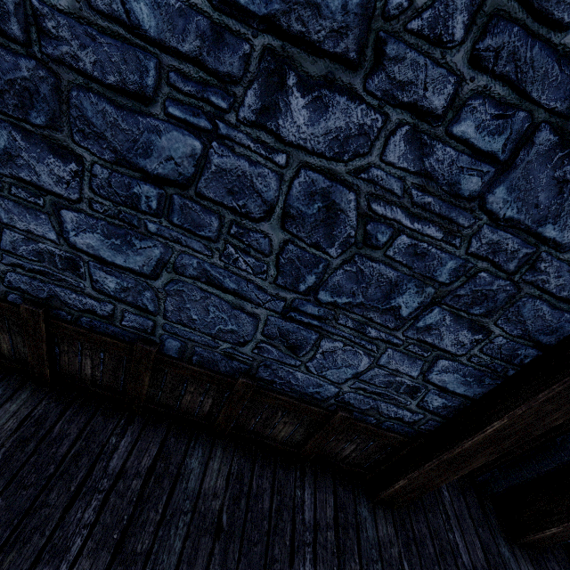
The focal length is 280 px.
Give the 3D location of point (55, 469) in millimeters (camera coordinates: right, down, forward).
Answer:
(-2004, 1615, 2490)

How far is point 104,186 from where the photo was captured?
1771 millimetres

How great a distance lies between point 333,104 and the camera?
4.70 feet

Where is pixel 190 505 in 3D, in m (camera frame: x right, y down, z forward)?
(-0.88, 2.06, 2.66)

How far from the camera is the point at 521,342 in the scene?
2.17 metres

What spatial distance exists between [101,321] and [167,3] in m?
2.22

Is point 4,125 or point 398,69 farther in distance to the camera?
point 4,125

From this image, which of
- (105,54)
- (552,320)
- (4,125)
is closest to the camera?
(105,54)

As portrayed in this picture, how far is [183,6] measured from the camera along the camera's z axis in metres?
1.28

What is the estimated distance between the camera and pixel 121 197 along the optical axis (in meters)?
1.80

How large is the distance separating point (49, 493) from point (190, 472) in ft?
3.69

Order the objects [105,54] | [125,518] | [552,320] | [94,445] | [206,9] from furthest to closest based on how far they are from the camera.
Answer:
[94,445] > [125,518] > [552,320] > [105,54] > [206,9]

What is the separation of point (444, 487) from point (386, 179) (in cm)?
437

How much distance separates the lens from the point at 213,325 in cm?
235

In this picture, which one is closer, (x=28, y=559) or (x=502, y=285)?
(x=502, y=285)

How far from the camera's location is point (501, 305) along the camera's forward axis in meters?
2.00

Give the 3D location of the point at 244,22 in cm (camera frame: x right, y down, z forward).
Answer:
(-18, -119, 129)

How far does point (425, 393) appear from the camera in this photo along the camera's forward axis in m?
2.59

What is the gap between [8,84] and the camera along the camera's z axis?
151cm

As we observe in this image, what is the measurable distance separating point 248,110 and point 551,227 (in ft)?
6.09

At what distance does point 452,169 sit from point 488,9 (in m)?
0.64

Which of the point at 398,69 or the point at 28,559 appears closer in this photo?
the point at 398,69

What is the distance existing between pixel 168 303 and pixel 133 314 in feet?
1.21
